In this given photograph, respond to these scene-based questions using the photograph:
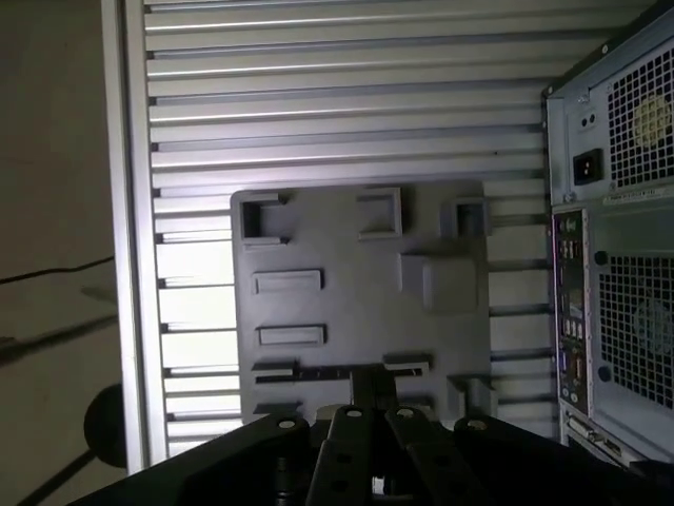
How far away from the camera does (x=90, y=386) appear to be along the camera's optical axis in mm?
1192

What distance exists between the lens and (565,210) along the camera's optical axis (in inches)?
13.03

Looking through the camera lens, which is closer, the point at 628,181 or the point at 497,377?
the point at 628,181

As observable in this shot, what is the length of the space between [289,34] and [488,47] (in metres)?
0.172

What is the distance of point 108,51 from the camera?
0.357 m

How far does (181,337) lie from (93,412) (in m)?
1.048

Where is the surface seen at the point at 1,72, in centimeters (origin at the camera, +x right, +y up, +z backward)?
(-94.8, 52.2, -116.3)

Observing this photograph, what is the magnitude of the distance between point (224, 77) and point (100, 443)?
1.200m

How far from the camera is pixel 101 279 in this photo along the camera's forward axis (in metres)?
1.180

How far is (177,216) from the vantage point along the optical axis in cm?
36.1

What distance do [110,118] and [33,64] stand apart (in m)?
1.119

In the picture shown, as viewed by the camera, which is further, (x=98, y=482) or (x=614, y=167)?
(x=98, y=482)

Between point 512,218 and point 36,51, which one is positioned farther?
point 36,51

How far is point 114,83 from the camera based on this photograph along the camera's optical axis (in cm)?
35.7

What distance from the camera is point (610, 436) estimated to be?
28.7 centimetres

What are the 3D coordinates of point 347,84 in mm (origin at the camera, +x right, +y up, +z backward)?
(8, 149, -357)

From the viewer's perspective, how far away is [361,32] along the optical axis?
1.168 feet
